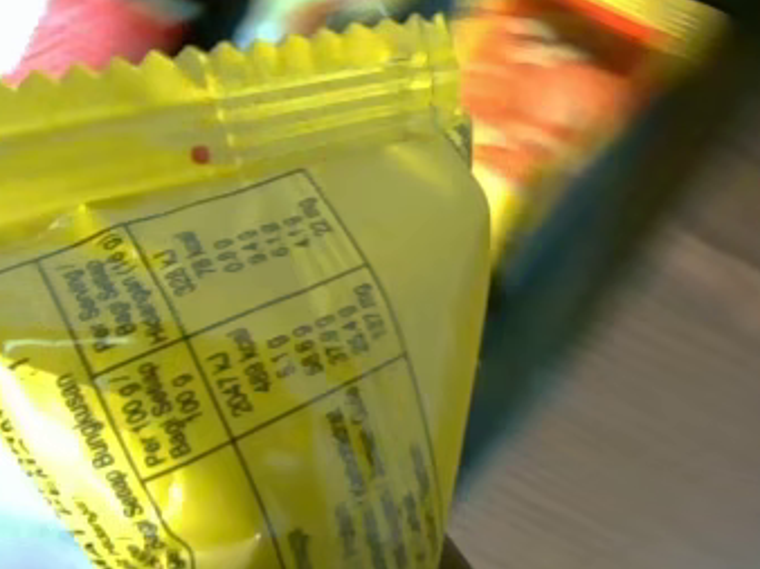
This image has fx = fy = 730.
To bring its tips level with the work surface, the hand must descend 151 mm.
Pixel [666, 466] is 0 mm above the work surface.
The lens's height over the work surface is 232 mm.
